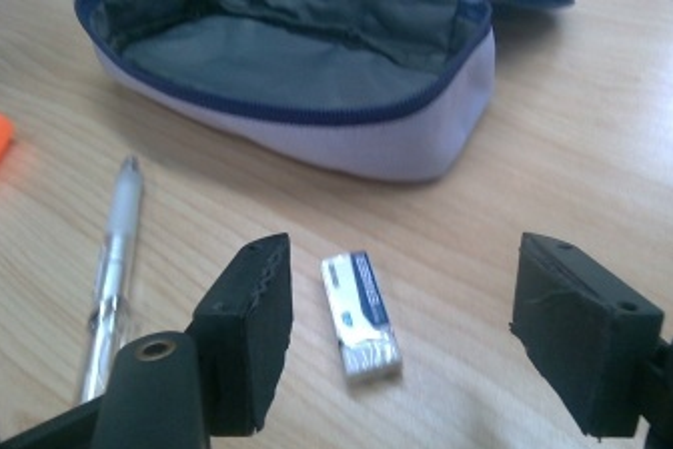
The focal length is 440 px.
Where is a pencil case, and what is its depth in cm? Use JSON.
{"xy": [305, 87], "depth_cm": 23.1}
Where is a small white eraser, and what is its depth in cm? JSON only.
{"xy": [361, 317], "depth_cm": 14.1}
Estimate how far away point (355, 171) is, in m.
0.18
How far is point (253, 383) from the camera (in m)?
0.07
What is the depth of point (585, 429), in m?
0.07
